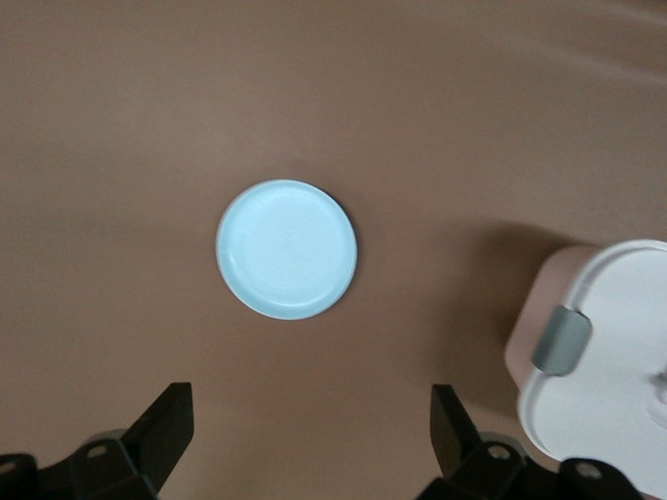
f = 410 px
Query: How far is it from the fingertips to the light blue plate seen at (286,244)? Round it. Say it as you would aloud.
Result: Sixteen inches.
